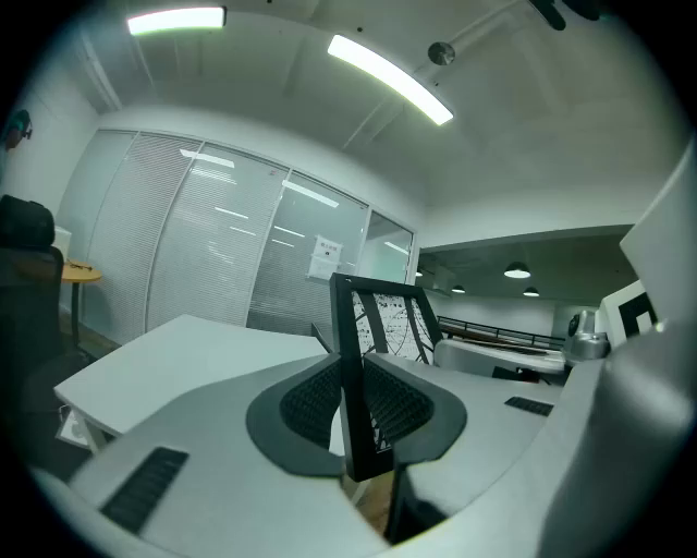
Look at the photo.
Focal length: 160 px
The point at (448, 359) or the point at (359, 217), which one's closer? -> point at (448, 359)
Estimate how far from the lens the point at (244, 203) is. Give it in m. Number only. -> 1.53
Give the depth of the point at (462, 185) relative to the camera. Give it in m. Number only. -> 2.35
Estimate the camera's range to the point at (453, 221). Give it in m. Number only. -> 2.40
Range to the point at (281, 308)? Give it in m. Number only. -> 1.76
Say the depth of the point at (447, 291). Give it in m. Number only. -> 6.23
